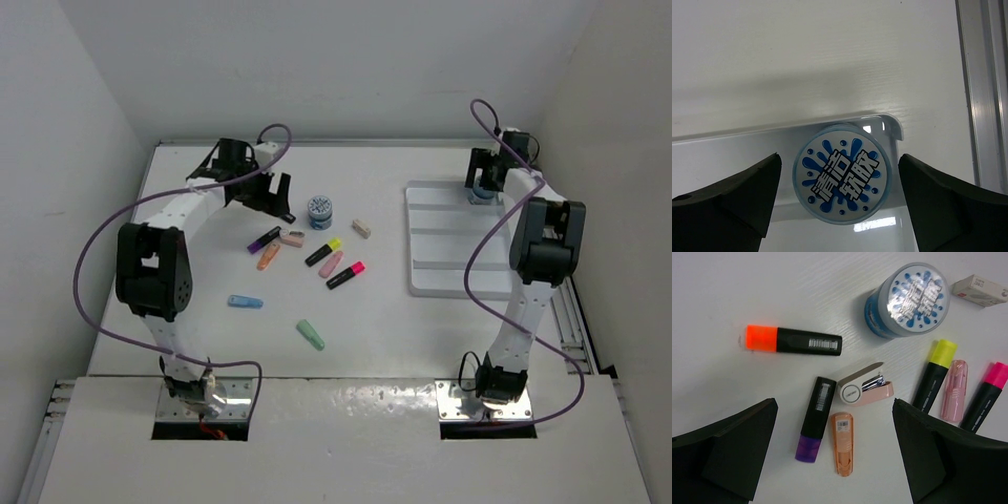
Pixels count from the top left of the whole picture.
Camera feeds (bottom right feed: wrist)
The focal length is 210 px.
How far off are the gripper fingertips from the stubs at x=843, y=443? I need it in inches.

I estimate 4.8 in.

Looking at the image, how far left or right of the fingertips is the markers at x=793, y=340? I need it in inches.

1.8 in to the left, approximately.

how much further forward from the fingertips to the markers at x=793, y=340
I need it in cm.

9.5 cm from the fingertips.

